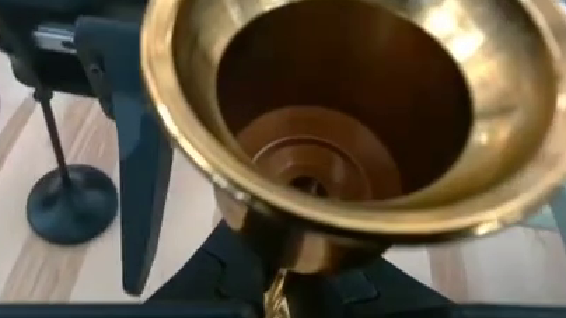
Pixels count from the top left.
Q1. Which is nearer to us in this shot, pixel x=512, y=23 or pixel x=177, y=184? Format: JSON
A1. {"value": "pixel x=512, y=23"}

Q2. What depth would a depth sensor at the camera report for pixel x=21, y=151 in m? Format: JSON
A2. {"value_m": 0.354}

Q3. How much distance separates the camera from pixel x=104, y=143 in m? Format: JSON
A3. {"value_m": 0.376}

